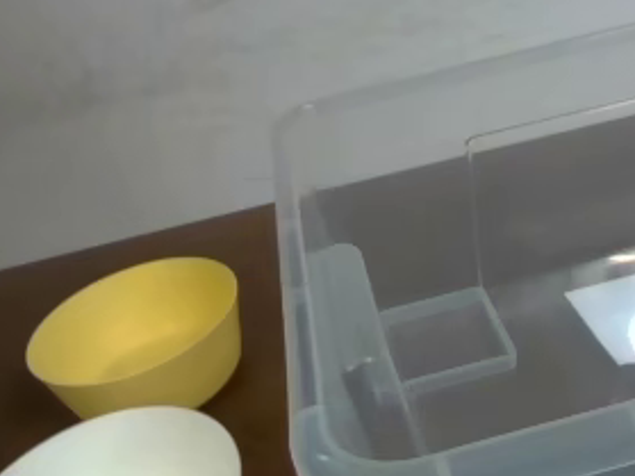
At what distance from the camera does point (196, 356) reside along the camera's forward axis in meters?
0.387

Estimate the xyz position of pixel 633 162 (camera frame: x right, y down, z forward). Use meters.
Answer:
(0.179, -0.043, 0.402)

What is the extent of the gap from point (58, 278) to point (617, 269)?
1.432ft

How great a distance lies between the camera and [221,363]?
0.407m

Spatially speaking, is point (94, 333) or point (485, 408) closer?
point (485, 408)

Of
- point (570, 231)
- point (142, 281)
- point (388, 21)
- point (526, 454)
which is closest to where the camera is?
point (526, 454)

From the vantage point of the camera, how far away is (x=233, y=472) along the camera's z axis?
0.310 metres

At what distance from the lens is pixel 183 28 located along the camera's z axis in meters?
0.583

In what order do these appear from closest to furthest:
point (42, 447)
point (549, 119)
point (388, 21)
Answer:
1. point (42, 447)
2. point (549, 119)
3. point (388, 21)

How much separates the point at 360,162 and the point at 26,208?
0.370 meters

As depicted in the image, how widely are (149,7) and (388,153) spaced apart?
278 mm

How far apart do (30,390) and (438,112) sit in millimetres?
306

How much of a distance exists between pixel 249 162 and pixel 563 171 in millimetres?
301

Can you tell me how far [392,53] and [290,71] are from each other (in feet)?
0.272

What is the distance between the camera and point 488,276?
430 millimetres

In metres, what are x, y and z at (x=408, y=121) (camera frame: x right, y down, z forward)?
(0.048, -0.060, 0.384)

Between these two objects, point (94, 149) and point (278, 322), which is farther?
point (94, 149)

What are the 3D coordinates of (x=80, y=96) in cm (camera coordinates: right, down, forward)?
(-18.5, -11.1, 60.7)

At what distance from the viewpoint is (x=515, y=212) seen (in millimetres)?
412

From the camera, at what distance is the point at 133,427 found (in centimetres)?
34.2

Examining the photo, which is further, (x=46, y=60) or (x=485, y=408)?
(x=46, y=60)

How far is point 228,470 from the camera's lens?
12.47 inches

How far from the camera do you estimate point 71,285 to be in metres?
0.606
